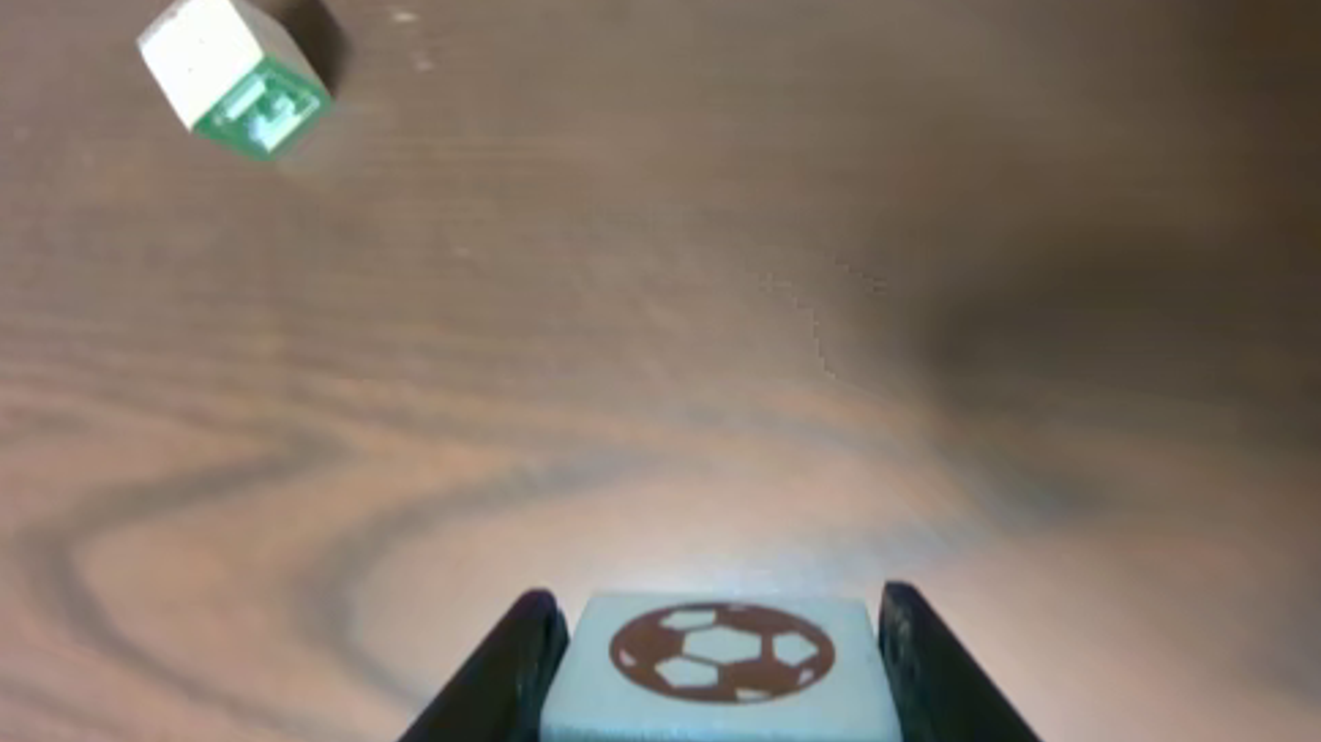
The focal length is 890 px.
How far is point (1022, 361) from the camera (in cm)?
20.4
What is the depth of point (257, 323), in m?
0.26
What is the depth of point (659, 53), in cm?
23.8
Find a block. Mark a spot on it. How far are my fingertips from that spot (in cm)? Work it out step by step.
Where the fingertips would meet: at (702, 667), depth ≈ 9.5 cm
Block: at (721, 726), depth ≈ 7.2 cm
Ahead = object depth − fingertip depth = 7.2 − 9.5 = -2.3 cm
Right of the fingertips ≈ 0.2 cm
Down from the fingertips ≈ -0.3 cm
Distance = √(ahead² + right² + down²) = √((-2.3)² + 0.2² + (-0.3)²) = 2.3 cm
